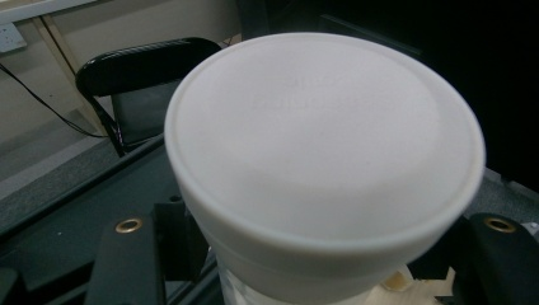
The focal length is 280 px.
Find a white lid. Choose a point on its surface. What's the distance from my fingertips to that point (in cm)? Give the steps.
Where the fingertips would meet: at (293, 171), depth ≈ 11.4 cm
White lid: at (322, 135), depth ≈ 6.4 cm
Forward = object depth - fingertip depth = 6.4 - 11.4 = -5.0 cm
Right of the fingertips ≈ 0.3 cm
Down from the fingertips ≈ -1.1 cm
Straight-line distance = √(forward² + right² + down²) = √((-5.0)² + 0.3² + (-1.1)²) = 5.1 cm
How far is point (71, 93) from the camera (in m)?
1.369
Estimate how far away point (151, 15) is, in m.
1.440
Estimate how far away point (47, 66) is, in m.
1.241
